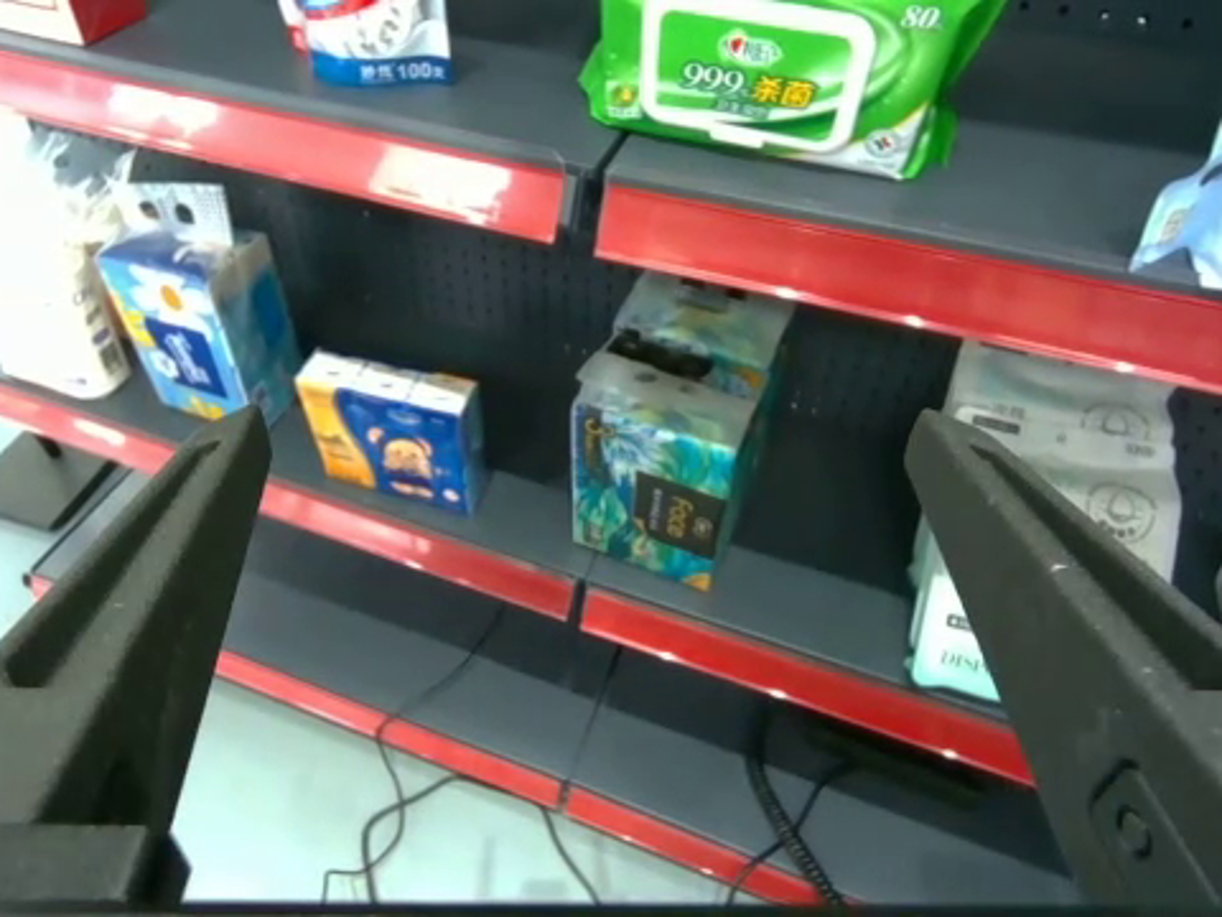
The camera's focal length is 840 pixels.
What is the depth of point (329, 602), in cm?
109.2
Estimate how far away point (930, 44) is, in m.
0.387
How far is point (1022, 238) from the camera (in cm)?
40.6
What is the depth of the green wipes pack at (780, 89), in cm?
44.2
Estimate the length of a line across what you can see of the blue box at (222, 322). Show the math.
Physical size ~ 14.9 cm
Edge pixels: (137, 348), (283, 305)
Size in pixels = sqrt((283 - 137)**2 + (348 - 305)**2) = 152 px
